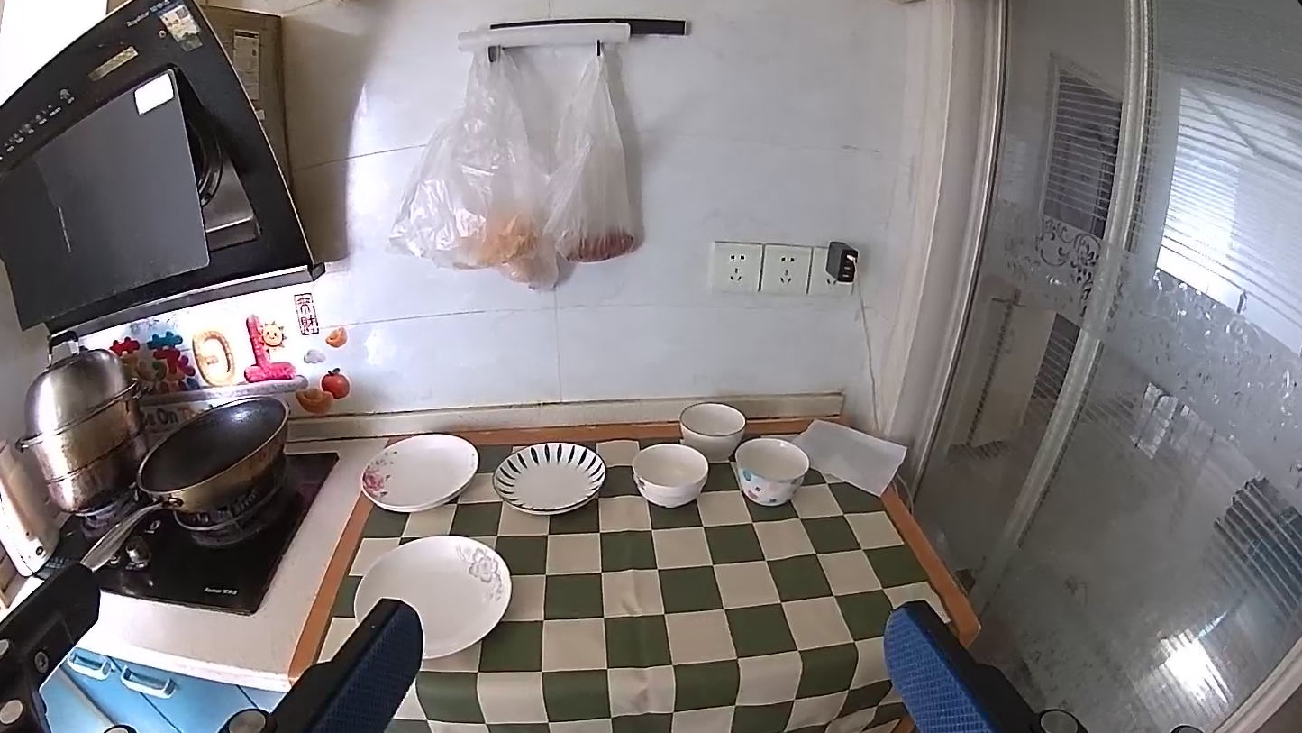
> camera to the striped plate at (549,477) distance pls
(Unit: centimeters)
It's about 89.8 cm away.
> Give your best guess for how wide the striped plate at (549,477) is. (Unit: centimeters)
Roughly 18.1 cm.
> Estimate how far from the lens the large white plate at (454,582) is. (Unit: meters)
Close to 0.690 m.
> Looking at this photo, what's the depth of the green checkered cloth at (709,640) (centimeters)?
Looks like 63.2 cm.
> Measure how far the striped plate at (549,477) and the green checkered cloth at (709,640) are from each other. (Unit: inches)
It comes to 15.7 in.
